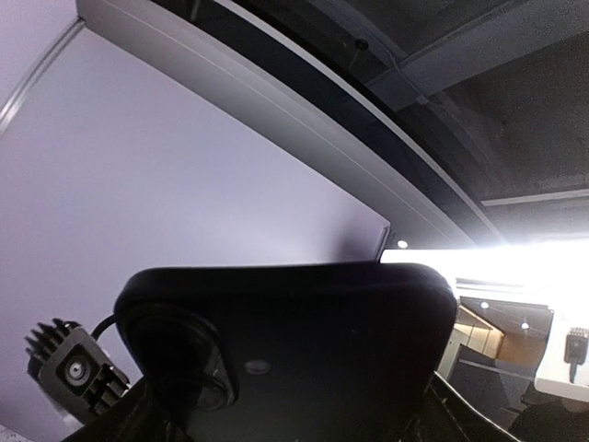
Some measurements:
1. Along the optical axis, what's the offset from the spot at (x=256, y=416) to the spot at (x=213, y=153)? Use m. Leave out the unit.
0.65
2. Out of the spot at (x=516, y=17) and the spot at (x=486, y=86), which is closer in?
spot at (x=516, y=17)
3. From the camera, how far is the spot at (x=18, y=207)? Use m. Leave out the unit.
0.50
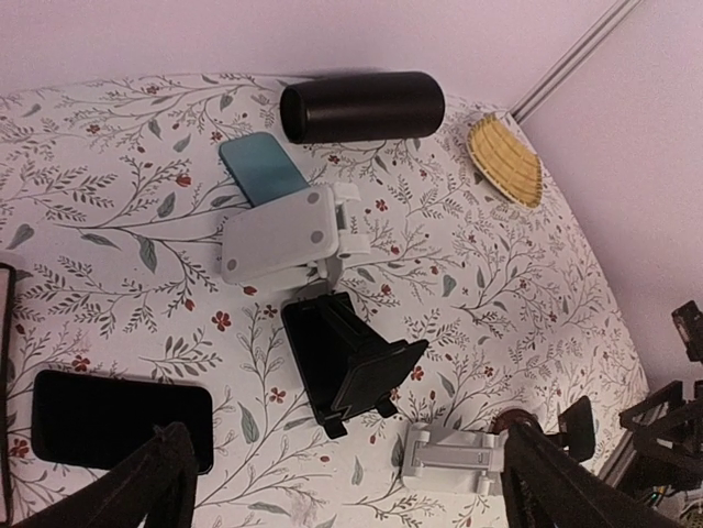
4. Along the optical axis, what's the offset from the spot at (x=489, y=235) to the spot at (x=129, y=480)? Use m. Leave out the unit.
-0.46
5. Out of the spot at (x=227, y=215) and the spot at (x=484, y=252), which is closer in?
spot at (x=227, y=215)
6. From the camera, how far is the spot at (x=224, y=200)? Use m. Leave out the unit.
0.36
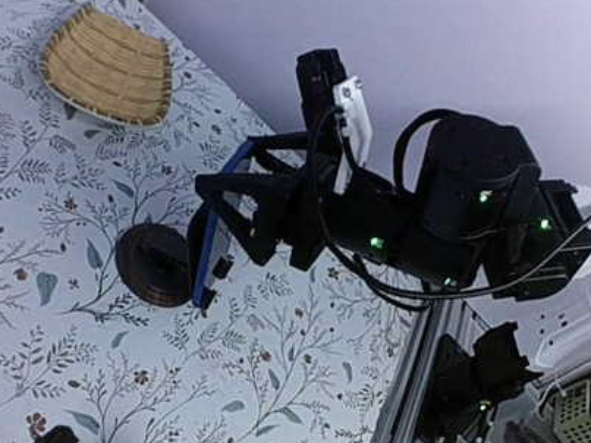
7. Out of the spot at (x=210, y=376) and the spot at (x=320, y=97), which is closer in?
spot at (x=320, y=97)
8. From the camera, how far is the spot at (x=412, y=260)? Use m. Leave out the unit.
0.33
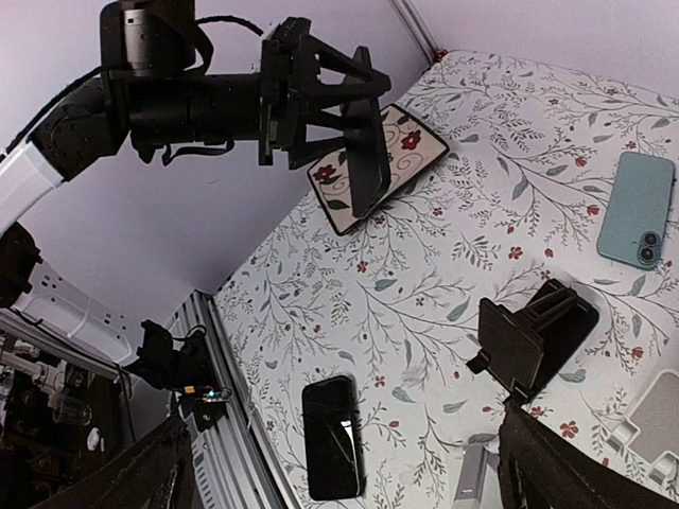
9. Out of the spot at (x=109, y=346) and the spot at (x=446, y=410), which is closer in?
spot at (x=446, y=410)
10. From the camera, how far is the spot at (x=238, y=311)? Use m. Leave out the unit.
0.61
